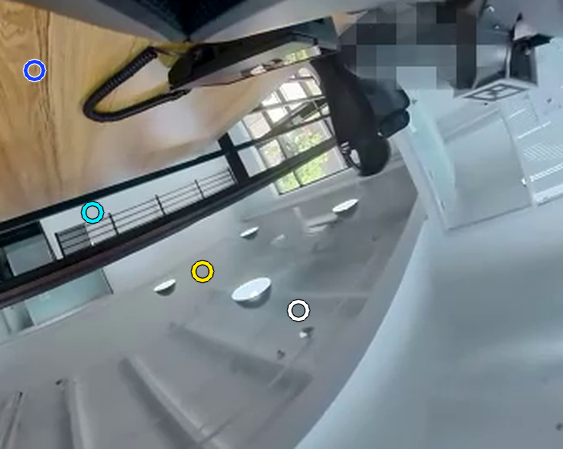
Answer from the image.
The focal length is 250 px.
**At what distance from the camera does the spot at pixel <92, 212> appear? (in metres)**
Roughly 4.18 m.

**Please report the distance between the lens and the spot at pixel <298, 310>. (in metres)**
Around 4.38 m.

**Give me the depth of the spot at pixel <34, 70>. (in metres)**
That's 0.12 m.

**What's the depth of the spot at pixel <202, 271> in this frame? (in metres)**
Roughly 5.90 m.

